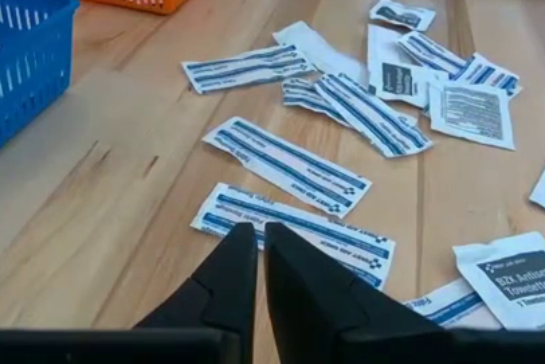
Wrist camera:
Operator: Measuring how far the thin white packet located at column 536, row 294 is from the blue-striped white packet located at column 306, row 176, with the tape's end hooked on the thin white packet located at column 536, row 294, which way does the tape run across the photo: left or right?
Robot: Left.
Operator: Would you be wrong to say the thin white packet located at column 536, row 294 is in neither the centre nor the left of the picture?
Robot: No.
